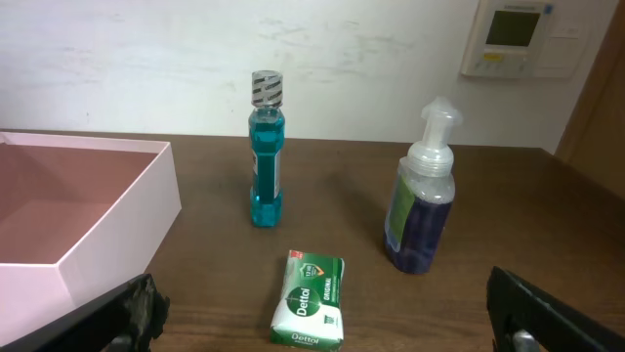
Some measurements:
Query: What's the distance to pixel (17,304) from the camera position? In centimeters, please.
Result: Roughly 20.7 centimetres from the viewpoint.
Query: Which sits closer to the camera, pixel (559,108) or pixel (119,171), in this frame?
Result: That's pixel (119,171).
Query: Please compute the straight-line distance between pixel (113,53) and pixel (559,108). In centimeters, please.
Result: It comes to 84.2 centimetres.
